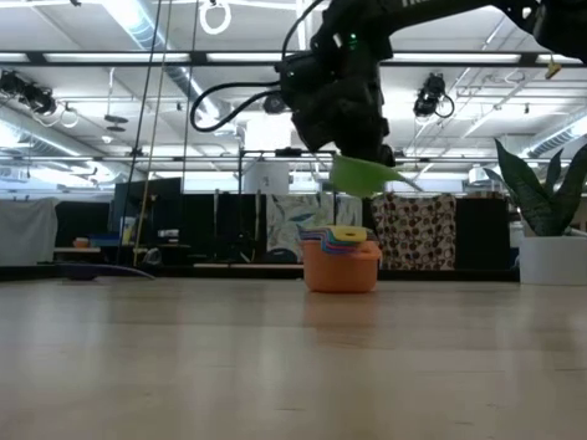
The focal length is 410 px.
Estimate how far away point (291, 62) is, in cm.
54.7
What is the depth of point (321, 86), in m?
0.43
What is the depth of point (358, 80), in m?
0.42
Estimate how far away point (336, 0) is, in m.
0.52
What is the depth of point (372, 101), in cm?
42.4
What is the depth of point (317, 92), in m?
0.43
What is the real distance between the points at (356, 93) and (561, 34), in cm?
25.2
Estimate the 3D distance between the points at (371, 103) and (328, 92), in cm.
4.6
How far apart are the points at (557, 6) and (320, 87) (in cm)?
26.8
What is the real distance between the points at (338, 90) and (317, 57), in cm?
13.7
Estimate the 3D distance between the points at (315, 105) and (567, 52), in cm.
30.9
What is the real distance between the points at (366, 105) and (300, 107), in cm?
8.0
